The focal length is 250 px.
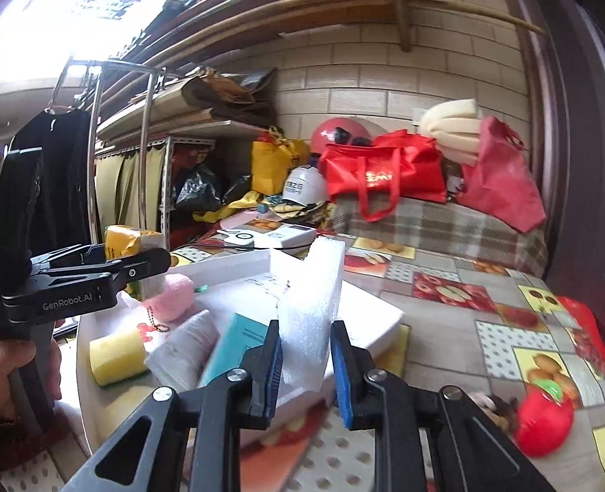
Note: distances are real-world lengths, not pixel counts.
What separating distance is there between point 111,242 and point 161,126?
0.96m

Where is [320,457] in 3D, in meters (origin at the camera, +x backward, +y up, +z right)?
(-0.129, -0.147, 0.012)

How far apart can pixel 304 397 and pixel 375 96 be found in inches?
46.47

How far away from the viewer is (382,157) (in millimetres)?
732

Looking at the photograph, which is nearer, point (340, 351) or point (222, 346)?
point (340, 351)

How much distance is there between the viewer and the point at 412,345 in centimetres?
25.8

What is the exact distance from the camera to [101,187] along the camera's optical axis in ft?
4.25

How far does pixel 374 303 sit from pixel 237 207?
2.873 ft

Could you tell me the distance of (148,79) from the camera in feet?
3.66

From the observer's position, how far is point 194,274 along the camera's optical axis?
337 mm

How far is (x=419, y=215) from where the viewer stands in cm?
70.0

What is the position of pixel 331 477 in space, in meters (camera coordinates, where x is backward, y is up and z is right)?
(-0.112, -0.152, 0.019)

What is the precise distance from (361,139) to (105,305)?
932mm

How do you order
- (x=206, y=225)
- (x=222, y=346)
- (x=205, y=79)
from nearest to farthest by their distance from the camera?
1. (x=222, y=346)
2. (x=205, y=79)
3. (x=206, y=225)

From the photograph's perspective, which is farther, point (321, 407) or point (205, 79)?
point (205, 79)

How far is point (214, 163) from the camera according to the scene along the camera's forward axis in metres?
1.12

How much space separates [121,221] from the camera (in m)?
1.24

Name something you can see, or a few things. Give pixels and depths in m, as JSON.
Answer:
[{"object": "pink plush keychain", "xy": [172, 296], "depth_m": 0.244}, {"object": "folded white cloth", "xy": [184, 349], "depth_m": 0.177}, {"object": "yellow sponge", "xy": [115, 353], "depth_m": 0.158}, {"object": "white foam block", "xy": [310, 308], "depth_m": 0.109}]
